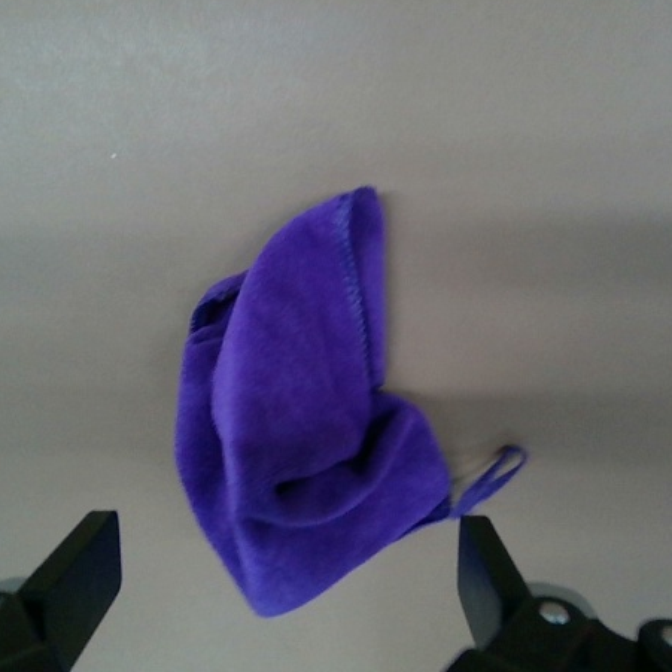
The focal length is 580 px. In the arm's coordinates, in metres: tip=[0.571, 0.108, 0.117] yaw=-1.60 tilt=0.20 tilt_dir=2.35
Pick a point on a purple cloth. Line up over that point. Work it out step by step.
Purple cloth: at (310, 467)
Where the gripper would land: (326, 426)
Error right in the picture ~ -0.005 m
Error up in the picture ~ -0.011 m
Picture right, in the arm's axes = (cos(yaw), sin(yaw)) = (cos(-1.60), sin(-1.60)) = (-0.029, -1.000)
Picture up, in the arm's axes = (-sin(yaw), cos(yaw)) = (1.000, -0.029)
Move = error right * picture right + error up * picture up = -0.005 * (-0.029, -1.000) + (-0.011) * (1.000, -0.029) = (-0.011, 0.005) m
Target = tip + move = (0.571, 0.108) + (-0.011, 0.005) = (0.560, 0.113) m
Length of the move = sqrt((-0.011)**2 + 0.005**2) = 0.012 m
Lined up before moving (within 0.02 m)? 0.012 < 0.02, so yes
